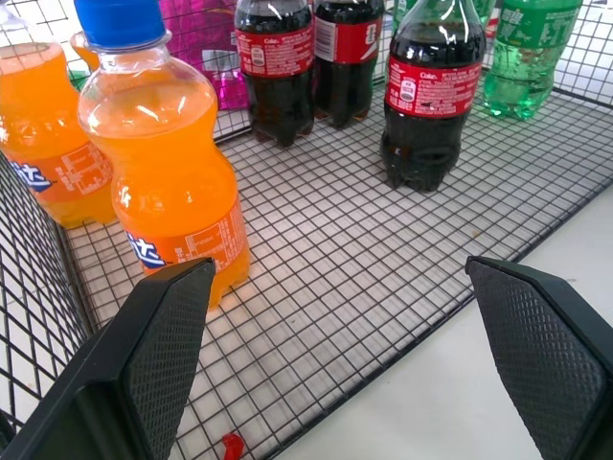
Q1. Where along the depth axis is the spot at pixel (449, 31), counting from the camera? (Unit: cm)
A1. 22.8 centimetres

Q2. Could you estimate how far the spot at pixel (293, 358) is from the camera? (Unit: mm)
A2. 209 millimetres

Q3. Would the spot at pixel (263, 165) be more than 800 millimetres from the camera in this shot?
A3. No

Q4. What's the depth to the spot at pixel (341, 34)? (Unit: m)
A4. 0.304 metres

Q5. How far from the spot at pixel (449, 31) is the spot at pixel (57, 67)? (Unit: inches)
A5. 9.5 inches

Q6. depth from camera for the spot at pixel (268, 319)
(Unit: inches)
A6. 9.0 inches

